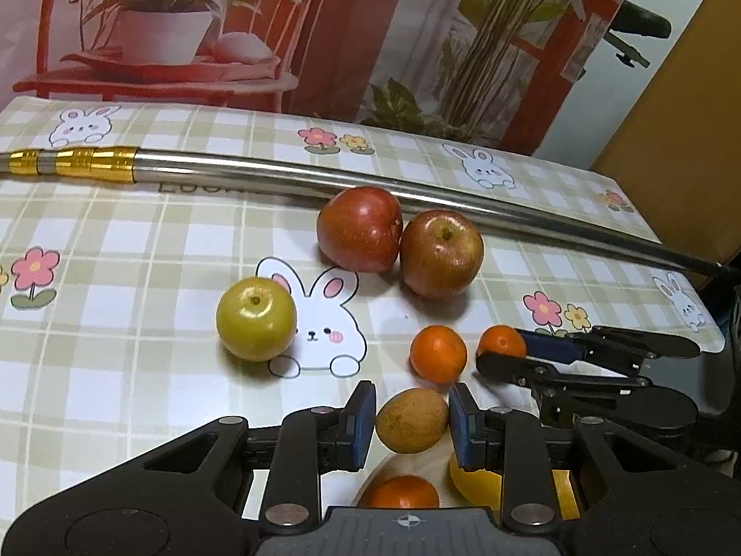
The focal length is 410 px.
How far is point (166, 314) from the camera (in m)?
0.220
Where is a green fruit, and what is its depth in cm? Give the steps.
Pixel: (257, 312)
Edges: (256, 276), (256, 361)
Size in the image = 361 - 276 = 85 px
Physical size: about 4.5 cm
Distance from the camera = focal length * physical size / size in the image = 410 * 4.5 / 85 = 21.7 cm
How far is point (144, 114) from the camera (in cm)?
33.3
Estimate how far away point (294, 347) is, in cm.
24.1
